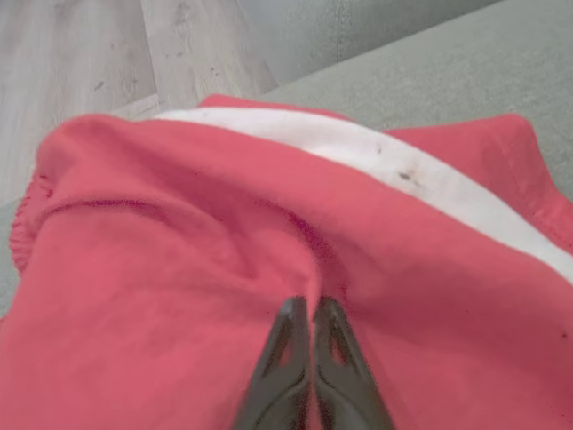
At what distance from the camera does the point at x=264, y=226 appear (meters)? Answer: Approximately 0.123 meters.
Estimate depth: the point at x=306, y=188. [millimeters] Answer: Estimated at 119 millimeters.
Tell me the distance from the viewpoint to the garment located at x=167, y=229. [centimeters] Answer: It's 12.6 centimeters away.
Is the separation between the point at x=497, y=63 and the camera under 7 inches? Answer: no
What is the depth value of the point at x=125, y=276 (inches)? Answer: Somewhere near 4.5 inches.
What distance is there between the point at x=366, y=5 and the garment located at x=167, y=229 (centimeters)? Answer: About 41.1 centimeters apart.
